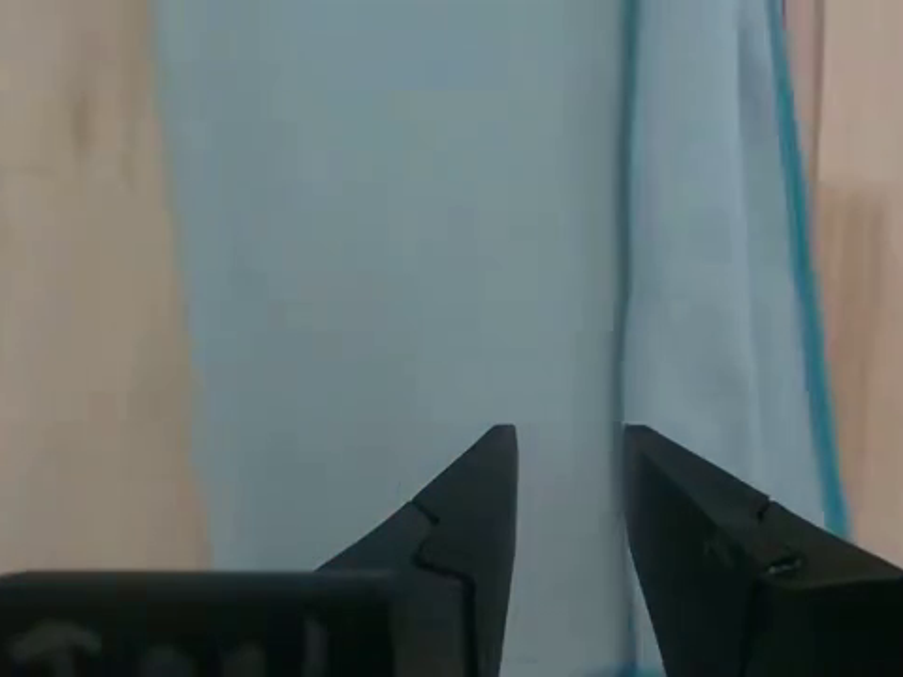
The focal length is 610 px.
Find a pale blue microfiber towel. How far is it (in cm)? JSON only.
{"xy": [409, 166], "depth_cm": 15.0}
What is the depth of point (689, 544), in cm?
7.4
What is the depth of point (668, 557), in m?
0.081
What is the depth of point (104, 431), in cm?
13.7
